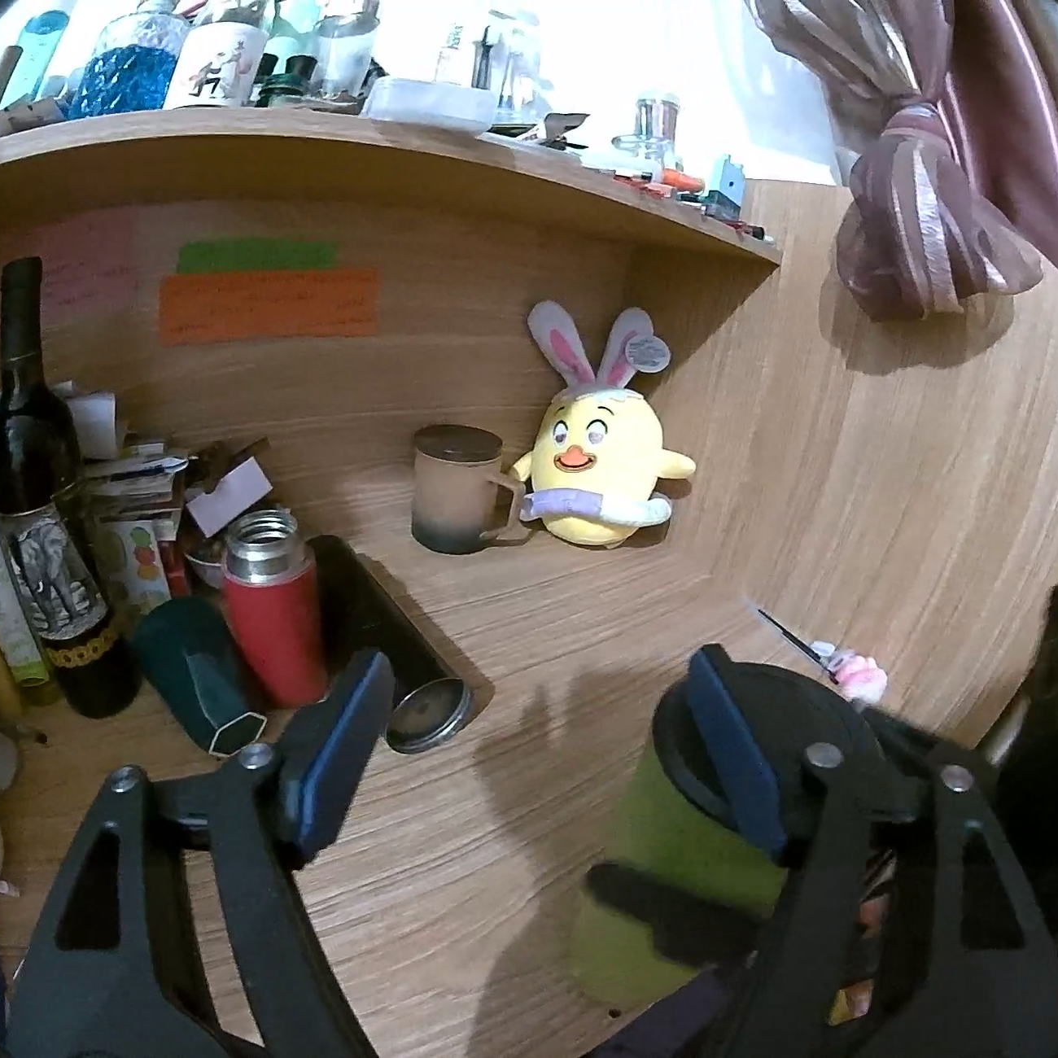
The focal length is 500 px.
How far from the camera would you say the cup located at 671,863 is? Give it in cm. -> 10.7 cm.
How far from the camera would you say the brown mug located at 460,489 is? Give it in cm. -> 47.9 cm.
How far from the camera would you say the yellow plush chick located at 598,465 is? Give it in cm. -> 51.4 cm.
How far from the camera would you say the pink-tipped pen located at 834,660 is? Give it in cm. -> 41.2 cm.
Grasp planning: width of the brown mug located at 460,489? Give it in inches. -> 4.2 in.
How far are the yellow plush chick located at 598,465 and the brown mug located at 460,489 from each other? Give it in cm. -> 14.5 cm.
